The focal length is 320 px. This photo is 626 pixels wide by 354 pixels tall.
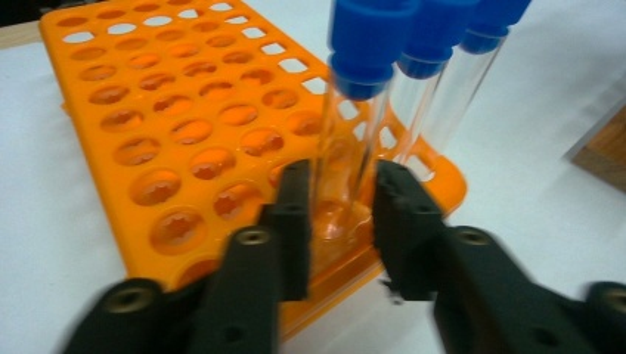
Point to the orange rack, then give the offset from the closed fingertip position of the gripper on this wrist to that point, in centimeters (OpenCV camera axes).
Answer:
[170,148], offset (-6.8, -2.0, 1.8)

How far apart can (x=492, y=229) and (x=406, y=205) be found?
12.5cm

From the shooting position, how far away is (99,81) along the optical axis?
158 mm

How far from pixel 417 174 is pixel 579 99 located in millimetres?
229

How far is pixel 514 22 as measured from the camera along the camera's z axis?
0.269ft

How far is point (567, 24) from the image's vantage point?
34.7 cm

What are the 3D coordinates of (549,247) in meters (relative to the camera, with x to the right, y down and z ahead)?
(0.123, 0.036, 0.166)

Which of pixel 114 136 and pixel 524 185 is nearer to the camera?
pixel 114 136

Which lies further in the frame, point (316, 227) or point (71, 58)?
point (71, 58)

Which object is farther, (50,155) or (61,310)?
(50,155)

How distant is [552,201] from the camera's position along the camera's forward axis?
186 mm

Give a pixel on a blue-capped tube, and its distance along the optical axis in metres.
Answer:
(352, 139), 0.070 metres

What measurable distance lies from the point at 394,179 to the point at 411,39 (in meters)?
0.034

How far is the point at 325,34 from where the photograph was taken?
304 millimetres

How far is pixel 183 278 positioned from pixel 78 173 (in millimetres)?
133

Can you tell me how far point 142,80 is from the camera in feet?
0.534

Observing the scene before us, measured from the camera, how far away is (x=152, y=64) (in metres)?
0.176

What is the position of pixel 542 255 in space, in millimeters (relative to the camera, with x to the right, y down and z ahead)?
(117, 40, 162)

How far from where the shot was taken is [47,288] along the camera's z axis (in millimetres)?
140
